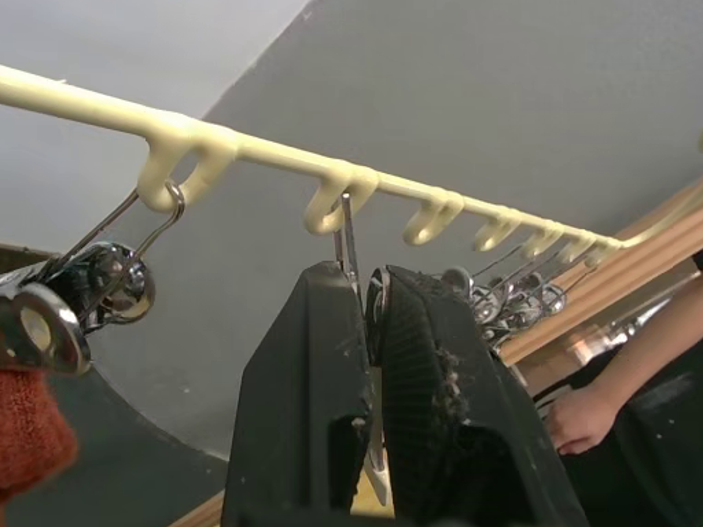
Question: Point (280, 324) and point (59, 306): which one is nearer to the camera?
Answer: Closer: point (280, 324)

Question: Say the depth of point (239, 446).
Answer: Roughly 0.064 m.

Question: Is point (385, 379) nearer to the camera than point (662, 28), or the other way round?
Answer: Point (385, 379) is closest.

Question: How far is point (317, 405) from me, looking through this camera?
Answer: Looks like 0.063 m.

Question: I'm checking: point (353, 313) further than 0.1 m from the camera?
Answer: No

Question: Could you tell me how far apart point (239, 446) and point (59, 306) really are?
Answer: Around 0.074 m, point to point.

